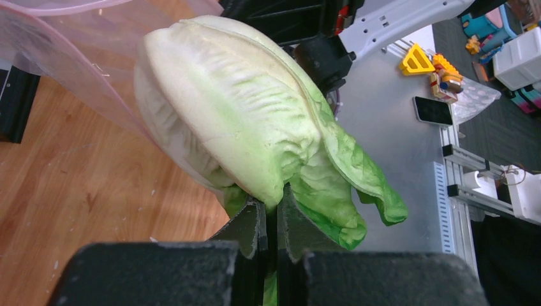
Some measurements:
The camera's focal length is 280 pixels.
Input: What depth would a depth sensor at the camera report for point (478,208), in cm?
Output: 81.0 cm
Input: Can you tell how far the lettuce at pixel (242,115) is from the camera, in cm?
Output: 11.2 cm
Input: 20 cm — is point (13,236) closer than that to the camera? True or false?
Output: false
